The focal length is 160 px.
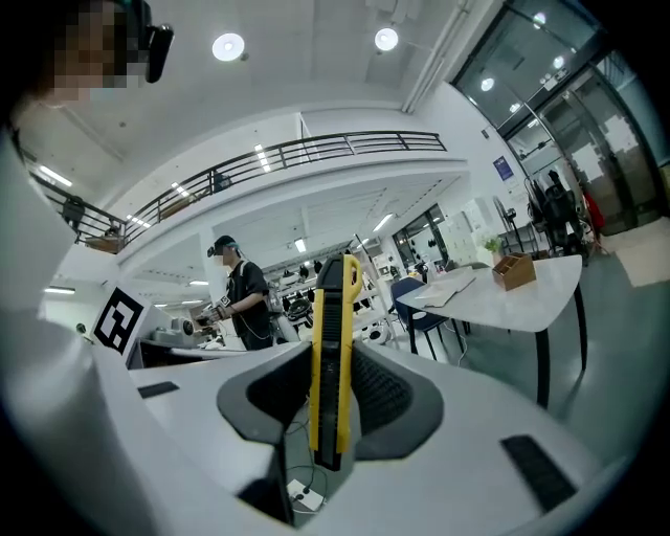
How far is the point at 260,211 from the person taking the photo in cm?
215.5

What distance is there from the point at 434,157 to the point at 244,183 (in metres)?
3.527

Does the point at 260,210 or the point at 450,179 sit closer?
the point at 260,210

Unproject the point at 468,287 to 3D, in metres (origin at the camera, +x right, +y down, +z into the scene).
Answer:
(0.817, 0.133, 0.794)

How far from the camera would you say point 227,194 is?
1.953 meters

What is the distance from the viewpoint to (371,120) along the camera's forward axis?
9.706 ft

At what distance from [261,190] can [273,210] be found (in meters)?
0.366

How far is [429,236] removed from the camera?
16.314 ft

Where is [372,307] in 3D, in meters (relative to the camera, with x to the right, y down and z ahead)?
(0.648, 0.722, 2.652)

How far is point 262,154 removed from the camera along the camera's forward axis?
2435 mm

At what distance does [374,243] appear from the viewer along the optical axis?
6453 mm

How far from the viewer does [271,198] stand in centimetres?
210.7

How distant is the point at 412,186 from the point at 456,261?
2.300m

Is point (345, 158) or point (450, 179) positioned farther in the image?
point (450, 179)

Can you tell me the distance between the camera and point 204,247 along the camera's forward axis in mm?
1896

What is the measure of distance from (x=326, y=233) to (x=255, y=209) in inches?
107.51

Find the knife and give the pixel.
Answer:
(333, 335)

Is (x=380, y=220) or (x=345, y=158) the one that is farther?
(x=380, y=220)
